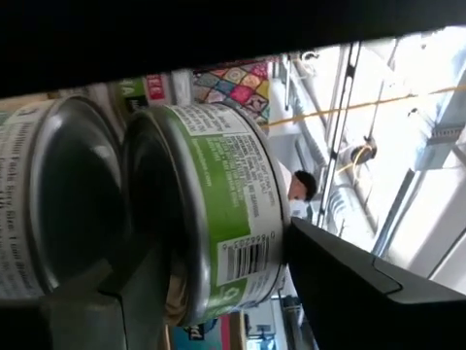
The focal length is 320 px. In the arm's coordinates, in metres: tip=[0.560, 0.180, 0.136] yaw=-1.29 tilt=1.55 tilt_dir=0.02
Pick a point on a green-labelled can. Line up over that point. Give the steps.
Green-labelled can: at (216, 194)
Where the gripper would land: (79, 241)
Gap right in the image ≈ -0.023 m (measured parallel to the ground, though from here the point appears right of the landing spot)
Gap up in the image ≈ -0.007 m (measured parallel to the ground, though from here the point appears above the landing spot)
Image right, in the arm's axes = (cos(yaw), sin(yaw)) = (cos(-1.29), sin(-1.29)) = (0.277, -0.961)
Image up, in the arm's axes = (-sin(yaw), cos(yaw)) = (0.961, 0.277)
Move = gap right · image right + gap up · image up = -0.023 · (0.277, -0.961) + (-0.007) · (0.961, 0.277) = (-0.013, 0.020) m
New position = tip + move = (0.560, 0.180) + (-0.013, 0.020) = (0.547, 0.200) m
Distance to move = √((-0.013)² + 0.020²) = 0.024 m
Lined up already (within 0.02 m)? 0.024 ≥ 0.02, so no
